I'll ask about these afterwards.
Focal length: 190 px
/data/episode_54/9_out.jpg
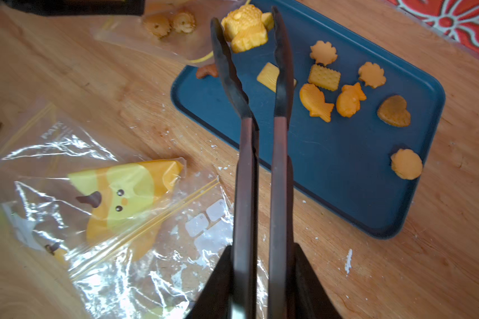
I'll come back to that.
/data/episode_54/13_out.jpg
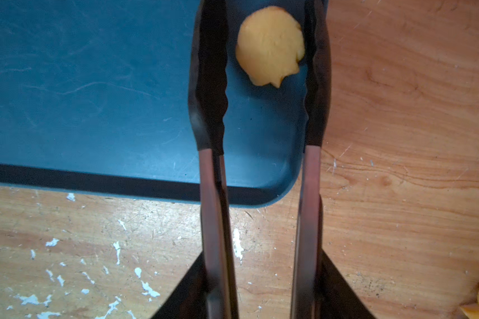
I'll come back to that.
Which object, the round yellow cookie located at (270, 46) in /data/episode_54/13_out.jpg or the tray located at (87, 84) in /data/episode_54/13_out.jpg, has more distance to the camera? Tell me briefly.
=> The tray is farther.
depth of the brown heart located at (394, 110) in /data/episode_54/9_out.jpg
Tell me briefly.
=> The depth is 11.5 inches.
